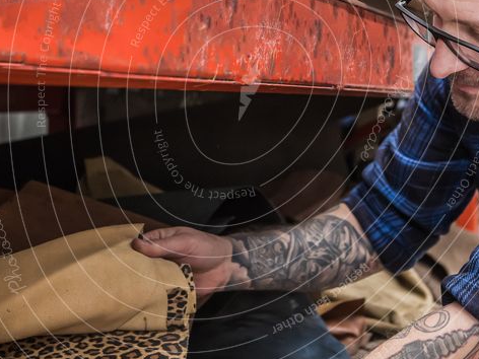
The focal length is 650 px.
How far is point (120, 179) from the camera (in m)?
0.777
